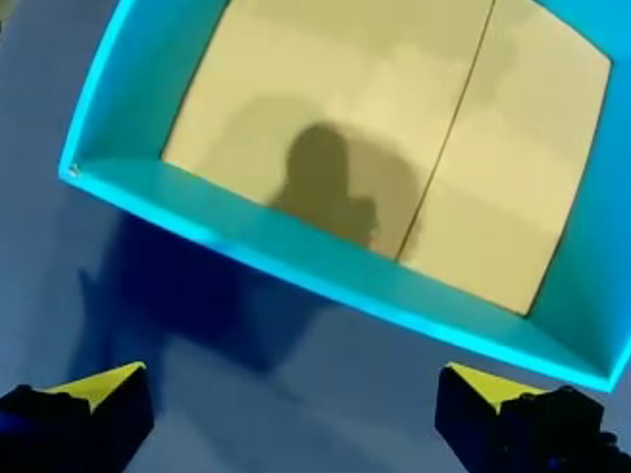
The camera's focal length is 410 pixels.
Prompt: If I'm looking through this camera, how far away is the spot at (428, 233)? Report lengths in mm. A rough figure will do. Don't use digits.
Response: Three hundred thirty-two millimetres.

Prompt: If I'm looking through this camera, how far away is the spot at (301, 297)? Report lengths in mm. A rough figure will do. Don't use digits.
Response: Three hundred forty-two millimetres.

Prompt: Need depth of the spot at (85, 202) from the camera. Report lengths in mm. A rough figure will do. Don't use digits.
Response: Three hundred twenty-four millimetres.

Prompt: How far into the scene is the spot at (97, 300), counting from the camera? Report lengths in mm. A rough figure will do. Don't use digits.
Response: Three hundred forty millimetres.

